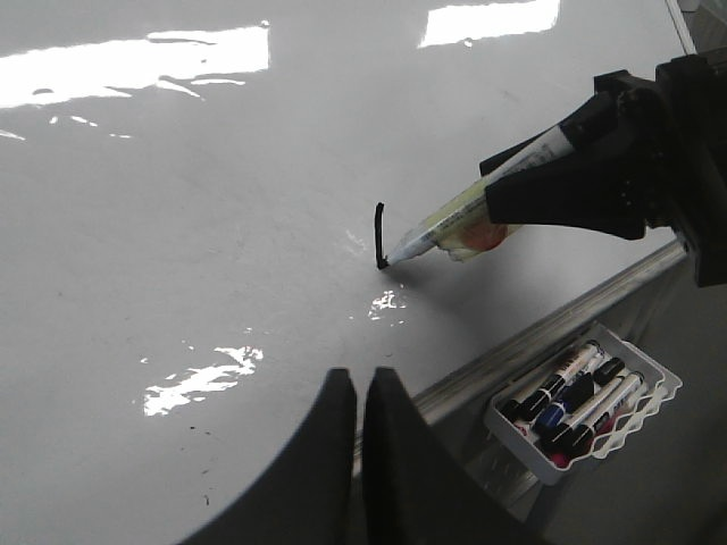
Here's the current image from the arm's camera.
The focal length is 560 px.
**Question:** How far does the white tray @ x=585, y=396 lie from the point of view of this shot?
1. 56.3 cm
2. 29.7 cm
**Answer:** 1. 56.3 cm

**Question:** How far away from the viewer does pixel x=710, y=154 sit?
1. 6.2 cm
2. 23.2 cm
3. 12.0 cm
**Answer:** 2. 23.2 cm

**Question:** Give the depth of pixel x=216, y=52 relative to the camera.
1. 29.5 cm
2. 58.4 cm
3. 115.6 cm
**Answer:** 1. 29.5 cm

